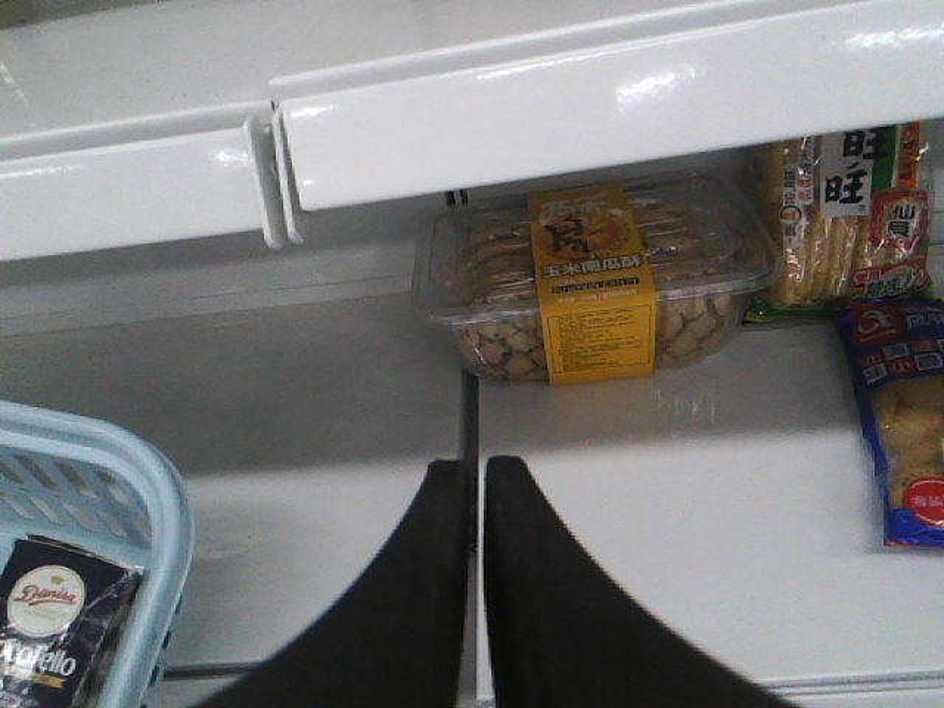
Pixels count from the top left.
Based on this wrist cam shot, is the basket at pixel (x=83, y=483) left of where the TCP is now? yes
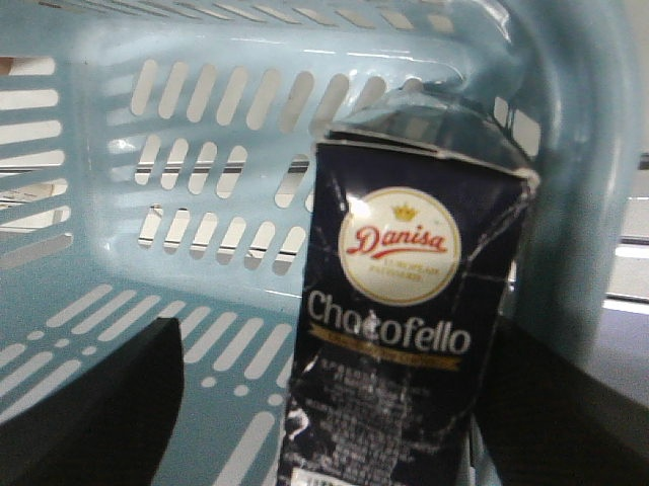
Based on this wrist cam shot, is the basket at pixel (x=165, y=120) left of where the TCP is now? yes
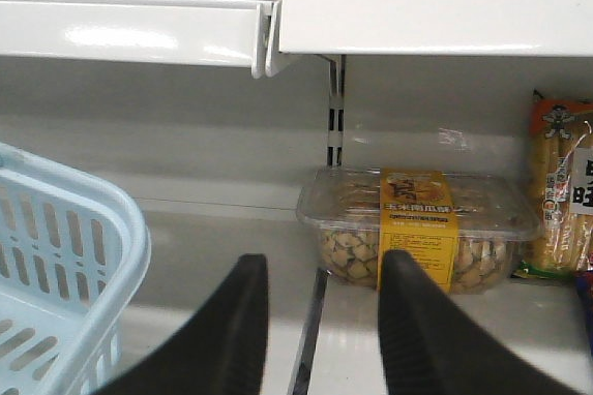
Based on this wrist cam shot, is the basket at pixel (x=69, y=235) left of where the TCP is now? yes
